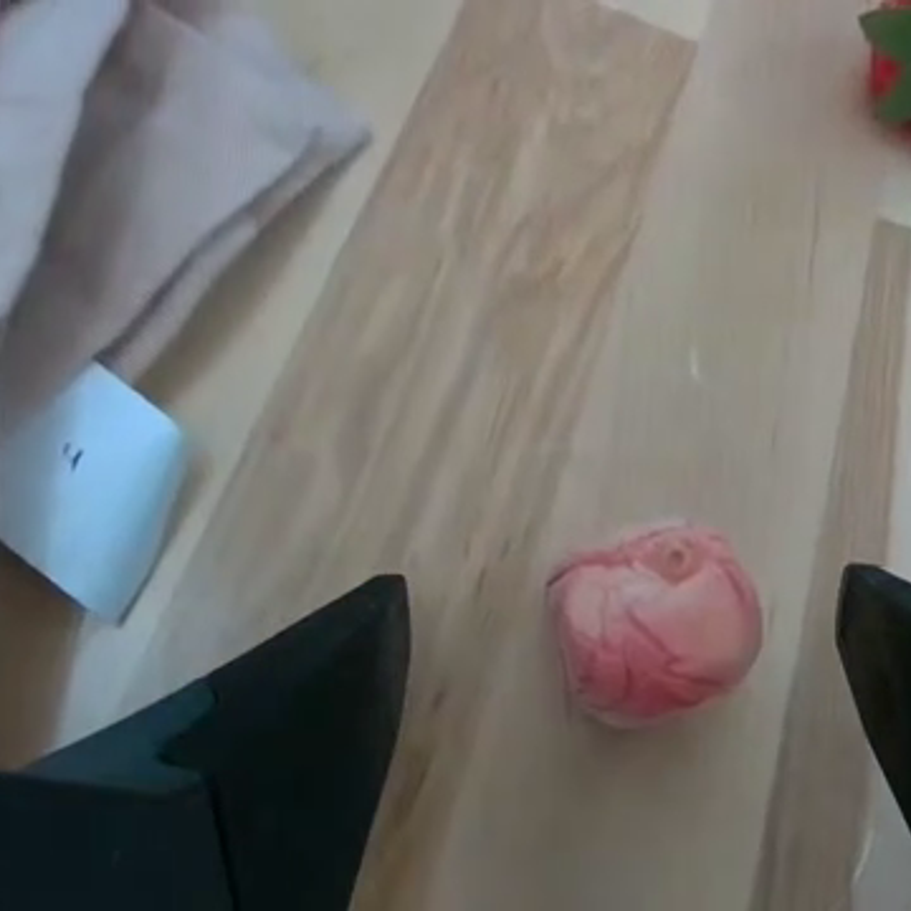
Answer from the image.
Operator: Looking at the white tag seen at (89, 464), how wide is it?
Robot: 0.022 metres
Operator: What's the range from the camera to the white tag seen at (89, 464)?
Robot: 0.107 metres
